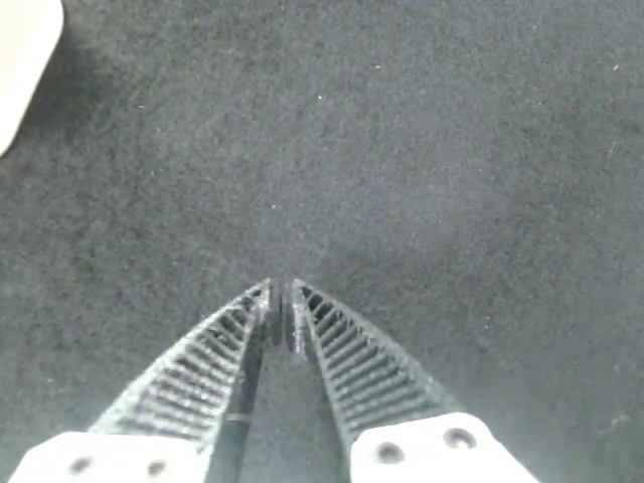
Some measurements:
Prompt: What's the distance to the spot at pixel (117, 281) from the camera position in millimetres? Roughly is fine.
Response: 152 millimetres.

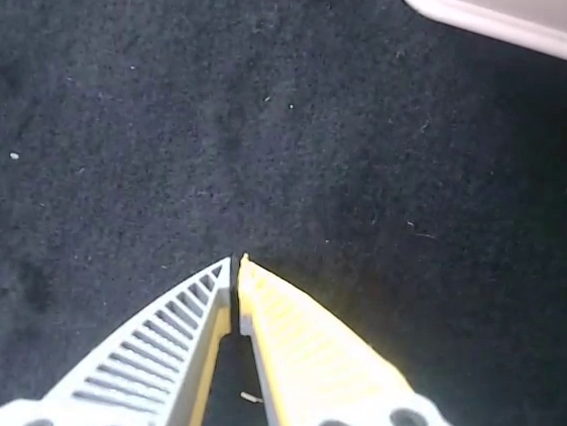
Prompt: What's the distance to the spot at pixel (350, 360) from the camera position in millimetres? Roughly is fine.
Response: 90 millimetres.

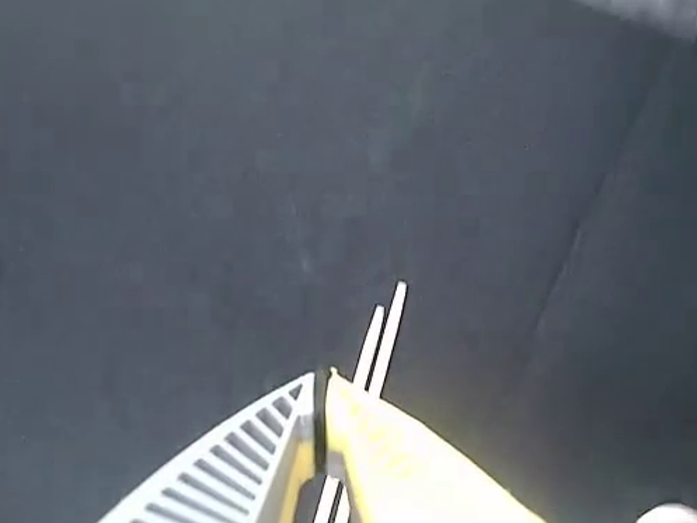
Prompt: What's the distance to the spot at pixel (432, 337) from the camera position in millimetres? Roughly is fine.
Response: 298 millimetres.

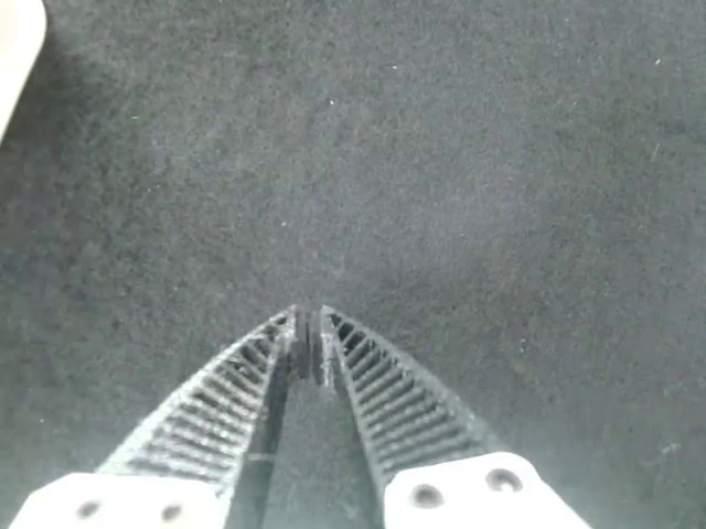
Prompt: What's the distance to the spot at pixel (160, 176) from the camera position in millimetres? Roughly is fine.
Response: 154 millimetres.

